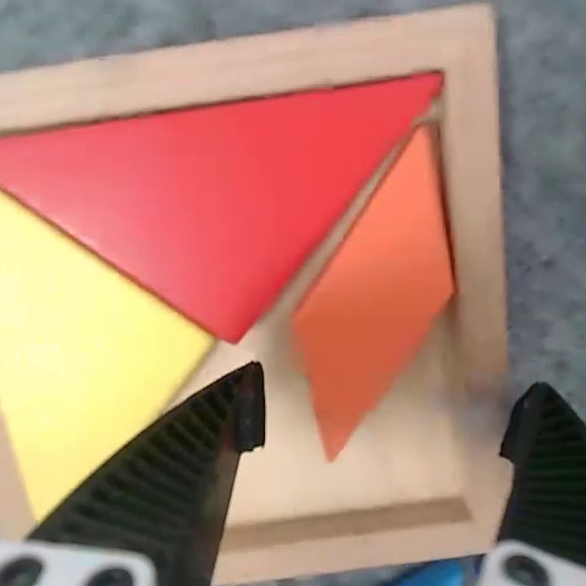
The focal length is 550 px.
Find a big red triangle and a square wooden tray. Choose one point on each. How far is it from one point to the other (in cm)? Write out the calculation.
Big red triangle: at (209, 202), depth ≈ 11.9 cm
Square wooden tray: at (414, 491), depth ≈ 14.0 cm
Difference in the image plane ≈ 8.5 cm
Depth difference = 14.0 − 11.9 = 2.1 cm
Straight-line distance = √(difference in the image plane² + depth difference²) = √(8.5² + 2.1²) = 8.8 cm
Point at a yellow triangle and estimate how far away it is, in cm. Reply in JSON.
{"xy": [89, 354], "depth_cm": 12.7}
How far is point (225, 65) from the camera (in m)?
0.11
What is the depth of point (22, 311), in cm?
12.5
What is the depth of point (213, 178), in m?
0.12
